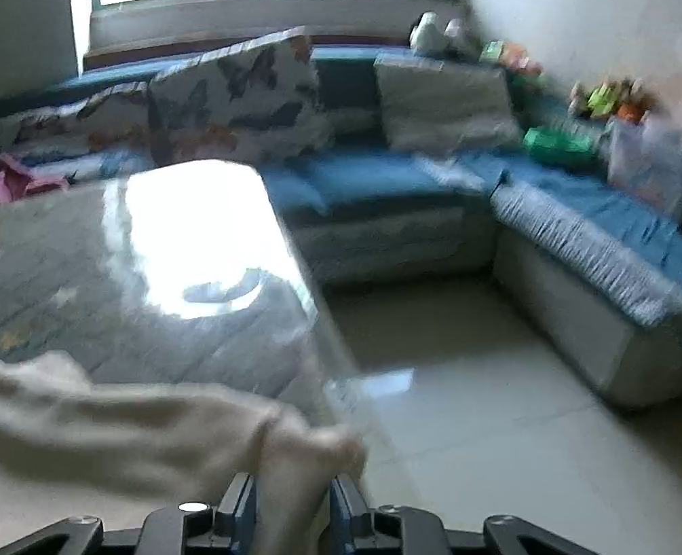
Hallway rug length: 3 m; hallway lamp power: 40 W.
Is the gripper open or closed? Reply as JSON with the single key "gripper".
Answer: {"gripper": "open"}
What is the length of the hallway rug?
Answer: The hallway rug is 3 m long.
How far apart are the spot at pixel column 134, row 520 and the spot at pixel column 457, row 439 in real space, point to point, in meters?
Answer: approximately 1.06 metres
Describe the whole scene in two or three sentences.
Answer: A living room has an L-shaped sofa with blue covers, several cushions, and small colourful toys along its back at the right. In front of it is a table with a shiny top that reflects bright light, with a beige cloth lying on its near end. Pale, glossy flooring fills the space between the table and the sofa, and the dark gripper's jaws show at the bottom.
